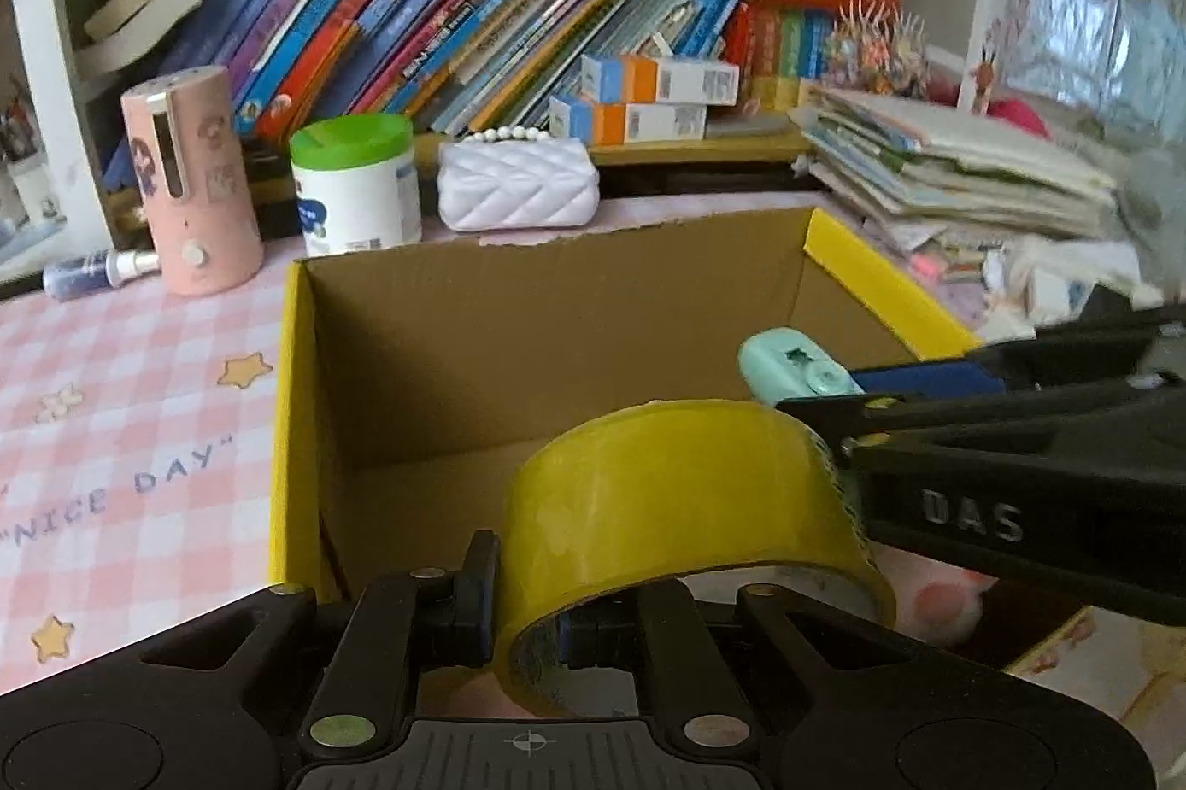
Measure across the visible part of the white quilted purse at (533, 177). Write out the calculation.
Actual span: about 12.6 cm
Edge pixels: (435, 183), (598, 174)
Apparent span = sqrt((598 - 435)^2 + (183 - 174)^2) = 163 px
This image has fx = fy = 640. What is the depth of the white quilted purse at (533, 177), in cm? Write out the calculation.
Depth = focal length * actual span / apparent span = 640 * 12.6 / 163 = 49.5 cm
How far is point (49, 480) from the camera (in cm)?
29.4
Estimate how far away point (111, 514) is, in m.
0.280
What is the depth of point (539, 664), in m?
0.133
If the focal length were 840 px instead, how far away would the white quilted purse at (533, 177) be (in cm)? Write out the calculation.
Depth = focal length * actual span / apparent span = 840 * 12.6 / 163 = 64.9 cm
